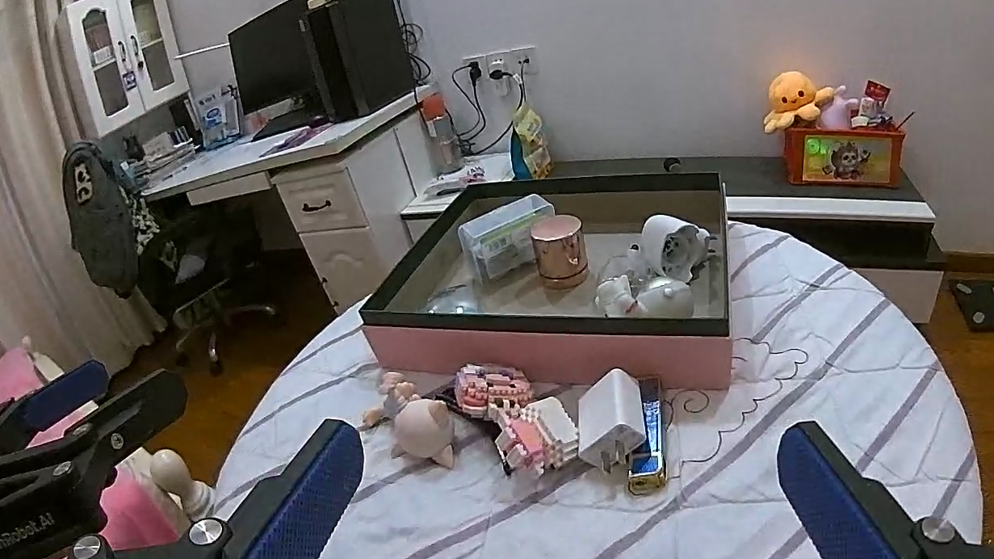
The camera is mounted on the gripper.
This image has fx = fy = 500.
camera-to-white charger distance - 0.28 meters.
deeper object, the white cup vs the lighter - The white cup.
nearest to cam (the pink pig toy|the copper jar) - The pink pig toy.
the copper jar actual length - 0.06 meters.
